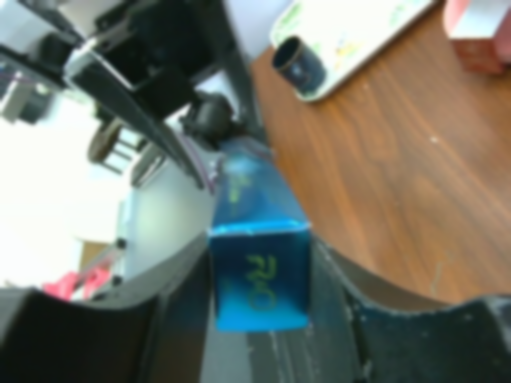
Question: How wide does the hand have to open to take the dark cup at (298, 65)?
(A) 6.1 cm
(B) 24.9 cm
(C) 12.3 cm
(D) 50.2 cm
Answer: (A)

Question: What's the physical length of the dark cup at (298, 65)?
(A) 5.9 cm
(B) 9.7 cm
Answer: (B)

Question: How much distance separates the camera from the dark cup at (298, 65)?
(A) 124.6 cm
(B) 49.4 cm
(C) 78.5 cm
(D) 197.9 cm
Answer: (B)

